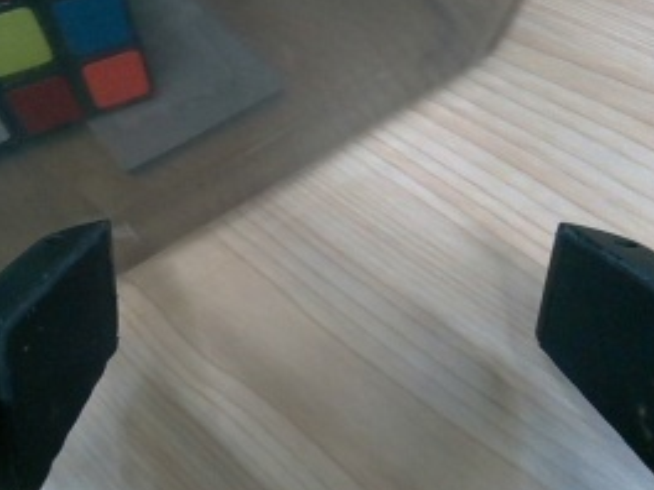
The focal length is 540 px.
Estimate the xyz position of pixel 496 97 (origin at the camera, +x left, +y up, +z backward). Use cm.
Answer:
(-4.7, 4.2, -15.5)

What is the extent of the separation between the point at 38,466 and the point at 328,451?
0.05 meters

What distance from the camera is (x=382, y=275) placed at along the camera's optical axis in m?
0.12

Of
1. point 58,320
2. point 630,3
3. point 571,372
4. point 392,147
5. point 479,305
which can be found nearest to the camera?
point 58,320

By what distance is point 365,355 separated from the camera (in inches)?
4.52

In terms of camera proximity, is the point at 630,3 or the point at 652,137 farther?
the point at 630,3

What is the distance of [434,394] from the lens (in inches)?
4.39

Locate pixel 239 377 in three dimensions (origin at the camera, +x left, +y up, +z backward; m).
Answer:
(0.018, -0.027, -0.111)

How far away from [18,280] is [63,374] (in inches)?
0.56

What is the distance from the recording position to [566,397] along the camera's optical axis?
113mm

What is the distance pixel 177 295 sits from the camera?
0.12 meters

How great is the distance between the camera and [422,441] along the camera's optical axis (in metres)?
0.11

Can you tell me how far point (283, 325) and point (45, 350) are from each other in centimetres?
5.7

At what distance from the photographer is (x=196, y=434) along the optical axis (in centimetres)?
10.4

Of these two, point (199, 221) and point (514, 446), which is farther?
point (199, 221)

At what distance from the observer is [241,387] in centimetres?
10.9

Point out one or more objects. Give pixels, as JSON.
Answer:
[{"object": "box wall", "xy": [340, 55]}]
